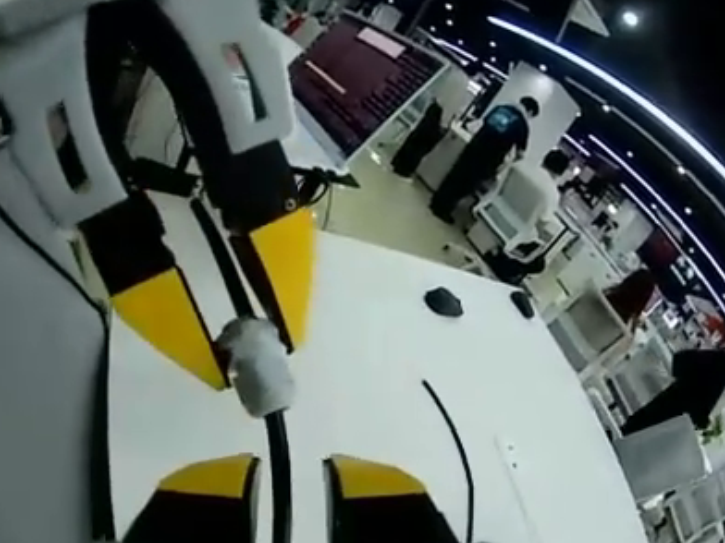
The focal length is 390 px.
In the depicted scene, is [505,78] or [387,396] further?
[505,78]

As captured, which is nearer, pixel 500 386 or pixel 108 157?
pixel 108 157

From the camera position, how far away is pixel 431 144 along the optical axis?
410.6 centimetres

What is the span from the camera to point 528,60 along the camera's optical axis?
4.603 meters

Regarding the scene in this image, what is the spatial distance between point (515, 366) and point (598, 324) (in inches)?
60.48

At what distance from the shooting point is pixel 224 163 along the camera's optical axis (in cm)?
10.2

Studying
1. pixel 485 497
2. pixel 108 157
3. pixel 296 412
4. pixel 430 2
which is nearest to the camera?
pixel 108 157

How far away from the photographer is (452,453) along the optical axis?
0.511m

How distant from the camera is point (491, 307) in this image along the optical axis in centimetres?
96.7

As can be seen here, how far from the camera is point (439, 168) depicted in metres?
4.065

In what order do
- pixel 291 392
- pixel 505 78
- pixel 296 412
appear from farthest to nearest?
pixel 505 78 > pixel 296 412 > pixel 291 392

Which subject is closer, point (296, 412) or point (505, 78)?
point (296, 412)

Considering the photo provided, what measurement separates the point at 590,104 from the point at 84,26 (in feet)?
19.635

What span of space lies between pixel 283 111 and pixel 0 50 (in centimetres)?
8.5

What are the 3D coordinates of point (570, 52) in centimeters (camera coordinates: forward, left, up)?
(366.0, -260.7, 258.5)

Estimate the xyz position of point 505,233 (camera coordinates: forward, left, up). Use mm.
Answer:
(2784, -1081, 285)

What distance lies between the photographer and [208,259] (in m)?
0.507

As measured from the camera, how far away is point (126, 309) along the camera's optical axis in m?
0.091

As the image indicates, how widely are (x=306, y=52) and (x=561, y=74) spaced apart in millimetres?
5225

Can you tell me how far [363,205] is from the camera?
9.654 ft

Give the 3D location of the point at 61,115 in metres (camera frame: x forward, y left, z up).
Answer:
(0.073, 0.075, 0.042)

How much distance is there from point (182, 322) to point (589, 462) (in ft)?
3.219

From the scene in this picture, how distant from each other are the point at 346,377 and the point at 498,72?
5771 mm
